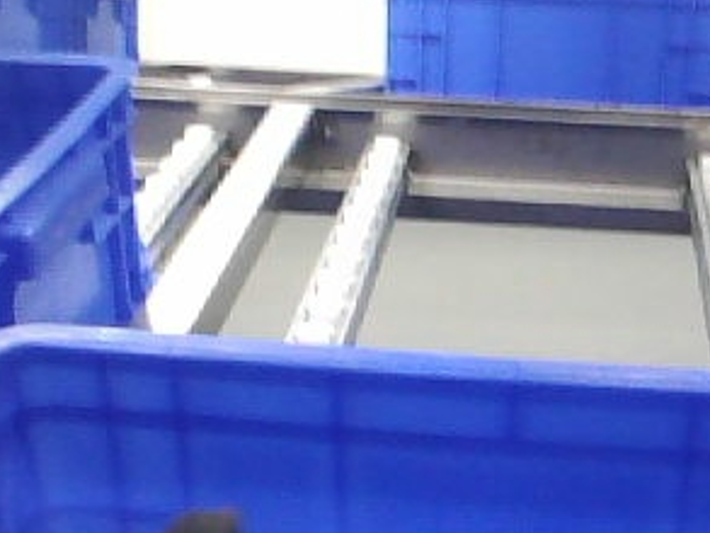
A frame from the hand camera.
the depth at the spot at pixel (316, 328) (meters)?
The z-distance from the camera to the spot at pixel (316, 328) is 0.812m.
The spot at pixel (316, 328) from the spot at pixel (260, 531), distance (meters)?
A straight line from the spot at pixel (316, 328) to the spot at pixel (260, 531) would be 0.312m long.
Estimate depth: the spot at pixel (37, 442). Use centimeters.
Relative to the camera, the spot at pixel (37, 442) sits at a depth of 50.3cm.
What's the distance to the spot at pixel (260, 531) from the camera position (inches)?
In camera coordinates, the spot at pixel (260, 531) has a depth of 20.0in.
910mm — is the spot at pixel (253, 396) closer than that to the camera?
yes
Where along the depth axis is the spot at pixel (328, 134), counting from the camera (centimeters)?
The z-distance from the camera to the spot at pixel (328, 134) is 113.9cm.
